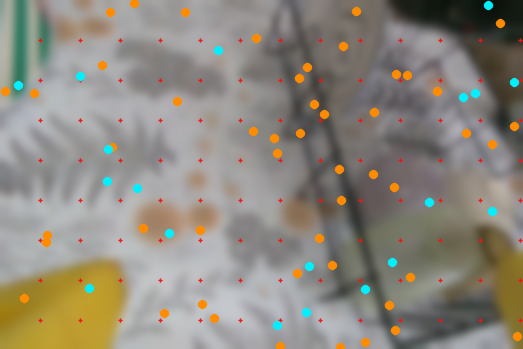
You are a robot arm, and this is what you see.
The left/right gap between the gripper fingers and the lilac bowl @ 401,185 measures 10.4 cm to the right.
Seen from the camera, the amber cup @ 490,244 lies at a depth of 37.0 cm.
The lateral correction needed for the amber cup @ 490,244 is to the right.
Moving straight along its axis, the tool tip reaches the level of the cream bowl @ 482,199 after 29.1 cm.
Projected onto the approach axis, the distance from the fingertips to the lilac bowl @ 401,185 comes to 25.8 cm.
